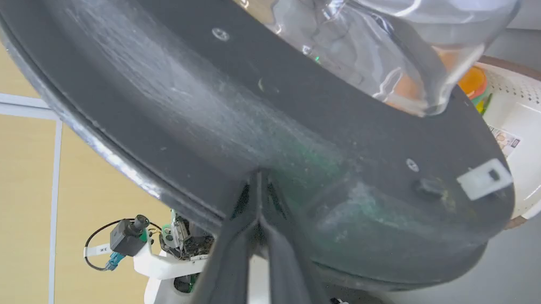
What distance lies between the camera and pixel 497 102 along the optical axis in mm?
515

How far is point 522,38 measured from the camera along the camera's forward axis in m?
0.494

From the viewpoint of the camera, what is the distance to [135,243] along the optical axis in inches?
12.25

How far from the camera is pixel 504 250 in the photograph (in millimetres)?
497

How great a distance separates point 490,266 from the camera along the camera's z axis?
0.509m

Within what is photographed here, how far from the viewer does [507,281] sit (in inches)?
19.03

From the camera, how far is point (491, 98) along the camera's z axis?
0.522 metres

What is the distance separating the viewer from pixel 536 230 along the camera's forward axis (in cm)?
46.4

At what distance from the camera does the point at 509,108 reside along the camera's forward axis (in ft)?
1.651
